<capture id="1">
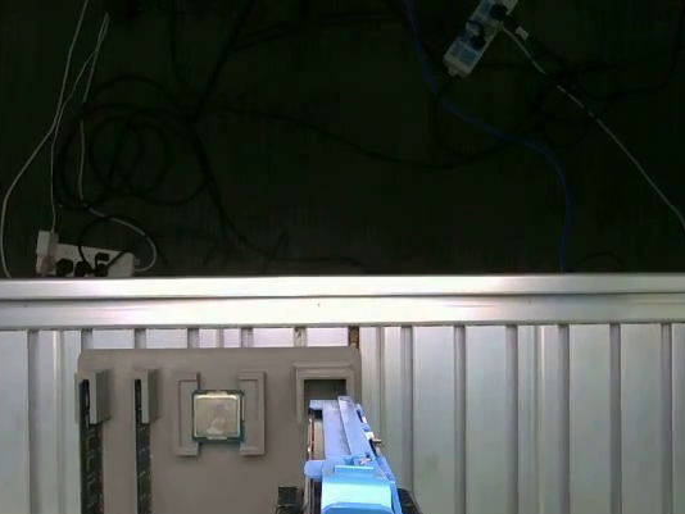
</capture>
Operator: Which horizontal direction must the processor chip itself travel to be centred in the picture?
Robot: right
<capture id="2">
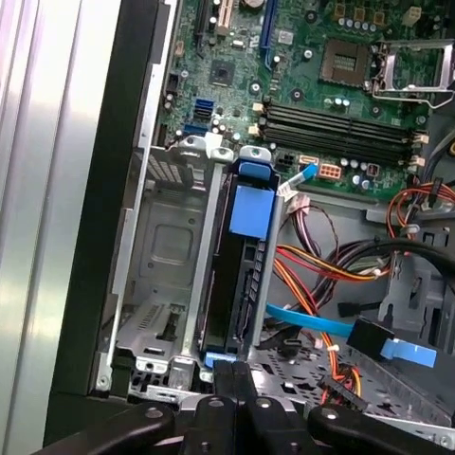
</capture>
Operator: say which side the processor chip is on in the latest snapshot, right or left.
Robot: right
